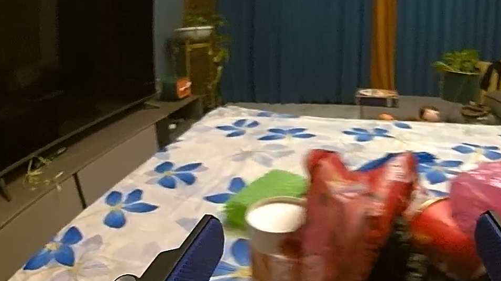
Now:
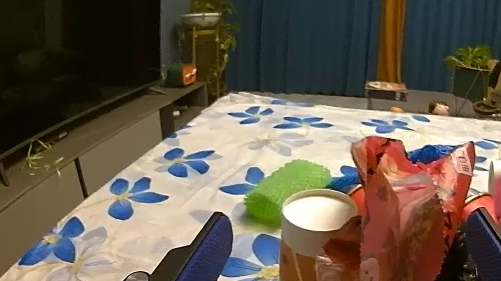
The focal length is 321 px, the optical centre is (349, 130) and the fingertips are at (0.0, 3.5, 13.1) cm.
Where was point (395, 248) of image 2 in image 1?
[339, 247]
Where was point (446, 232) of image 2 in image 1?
[376, 233]
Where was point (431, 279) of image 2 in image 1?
[366, 276]
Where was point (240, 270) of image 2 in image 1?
[219, 271]
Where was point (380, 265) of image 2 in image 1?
[324, 262]
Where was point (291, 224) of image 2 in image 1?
[253, 227]
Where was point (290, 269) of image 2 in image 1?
[256, 267]
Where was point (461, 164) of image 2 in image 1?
[395, 171]
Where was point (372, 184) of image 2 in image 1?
[314, 191]
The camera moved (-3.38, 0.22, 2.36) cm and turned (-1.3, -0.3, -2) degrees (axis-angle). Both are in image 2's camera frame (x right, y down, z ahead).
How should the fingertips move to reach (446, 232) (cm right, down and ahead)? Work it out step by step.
Match in image 1: (376, 233)
Lens distortion: too large to triangulate
Estimated depth ≈ 13.9 cm
Right of the camera ≈ 4.5 cm
Down from the camera ≈ 4.7 cm
Offset = (right, down, depth) - fingertips = (4.5, 4.7, 13.9) - (0.0, 3.5, 13.1) = (4.5, 1.2, 0.8) cm
Would the fingertips close on that exact spot? maybe
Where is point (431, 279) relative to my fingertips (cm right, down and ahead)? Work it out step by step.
Match in image 1: (366, 276)
Lens distortion: too large to triangulate
Estimated depth ≈ 14.0 cm
Right of the camera ≈ 4.0 cm
Down from the camera ≈ 7.3 cm
Offset = (right, down, depth) - fingertips = (4.0, 7.3, 14.0) - (0.0, 3.5, 13.1) = (4.0, 3.8, 0.9) cm
Would the fingertips close on that exact spot? no
